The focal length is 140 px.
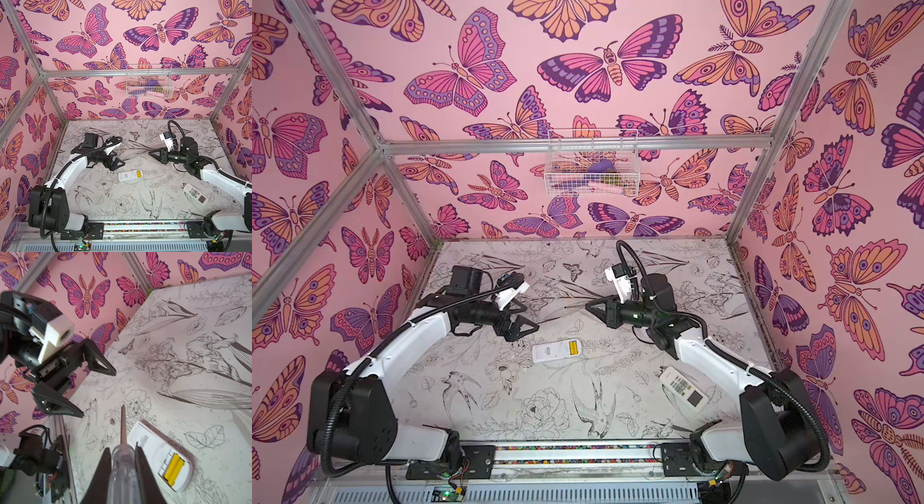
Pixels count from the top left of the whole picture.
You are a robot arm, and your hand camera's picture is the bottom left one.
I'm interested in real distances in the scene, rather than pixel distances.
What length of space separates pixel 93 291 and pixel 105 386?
41.1 centimetres

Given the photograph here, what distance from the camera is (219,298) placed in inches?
15.63

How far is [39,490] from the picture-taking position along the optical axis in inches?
18.19

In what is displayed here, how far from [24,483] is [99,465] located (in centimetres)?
70.3

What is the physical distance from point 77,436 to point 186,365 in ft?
1.36

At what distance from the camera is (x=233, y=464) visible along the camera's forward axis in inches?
8.65

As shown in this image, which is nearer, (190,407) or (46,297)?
(190,407)

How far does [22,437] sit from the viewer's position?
401 millimetres

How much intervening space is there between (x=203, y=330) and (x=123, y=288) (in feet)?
1.59

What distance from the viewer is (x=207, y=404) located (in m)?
0.28

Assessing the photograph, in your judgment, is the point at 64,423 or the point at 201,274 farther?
the point at 64,423

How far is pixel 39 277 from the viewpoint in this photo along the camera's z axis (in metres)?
0.53

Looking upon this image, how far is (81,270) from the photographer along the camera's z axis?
22.87 inches

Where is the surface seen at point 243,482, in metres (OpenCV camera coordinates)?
(0.162, 0.135, 0.205)

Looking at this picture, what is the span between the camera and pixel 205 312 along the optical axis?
1.328 ft

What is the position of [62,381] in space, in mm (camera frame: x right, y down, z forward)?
(-121, 5, 266)

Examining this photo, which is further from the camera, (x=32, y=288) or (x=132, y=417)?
(x=32, y=288)
